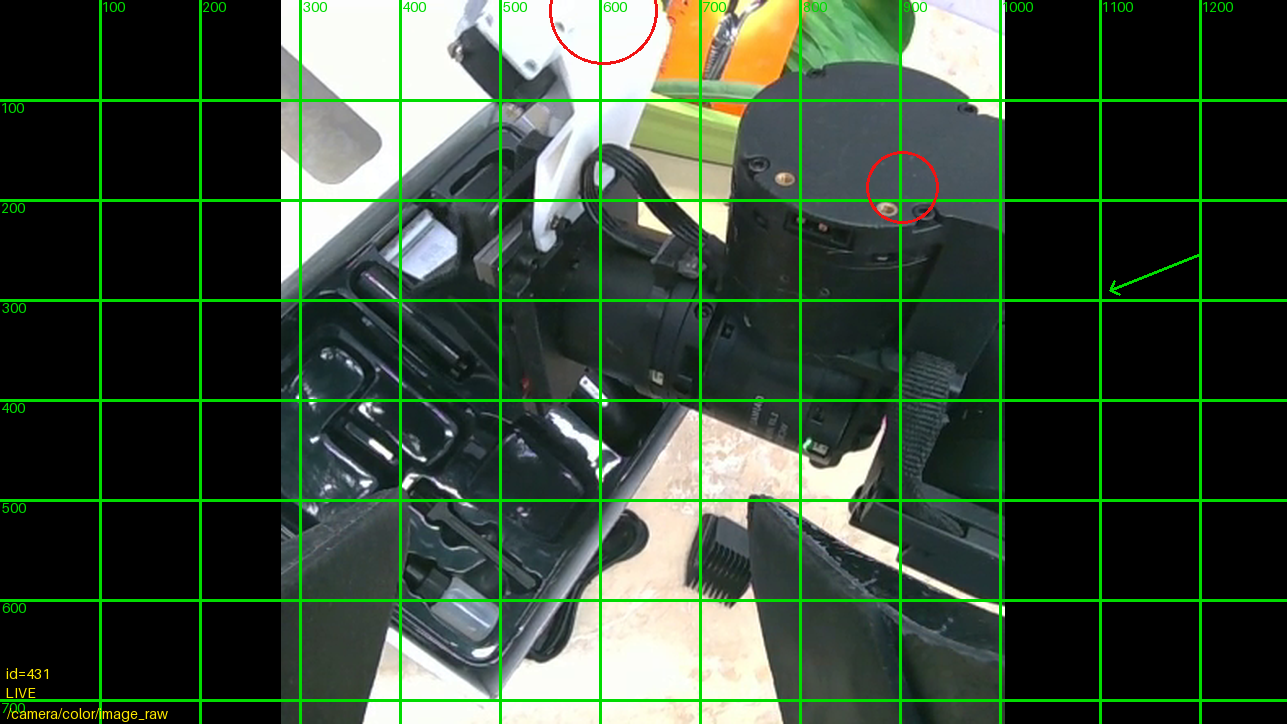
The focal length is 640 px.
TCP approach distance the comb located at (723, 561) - 12.4 cm
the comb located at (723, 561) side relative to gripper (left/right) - right
